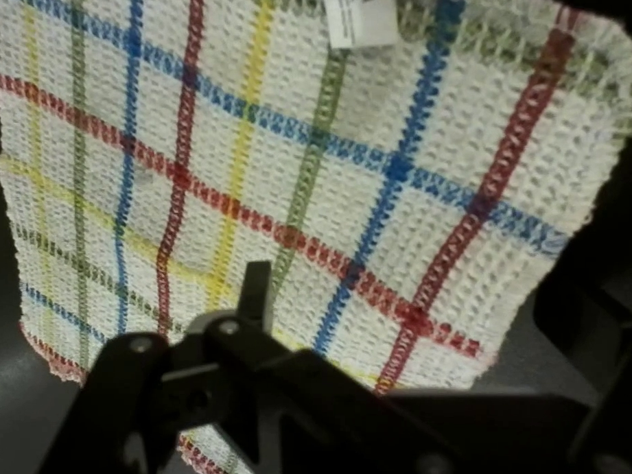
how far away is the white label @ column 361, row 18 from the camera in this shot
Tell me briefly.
Around 5.9 inches.

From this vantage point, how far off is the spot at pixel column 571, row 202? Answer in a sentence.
The camera is 5.7 inches from the spot at pixel column 571, row 202.

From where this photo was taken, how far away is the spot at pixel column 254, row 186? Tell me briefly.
About 7.7 inches.

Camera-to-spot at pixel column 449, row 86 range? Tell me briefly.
Somewhere near 5.8 inches.

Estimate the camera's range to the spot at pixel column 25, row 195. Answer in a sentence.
It's about 10.5 inches away.

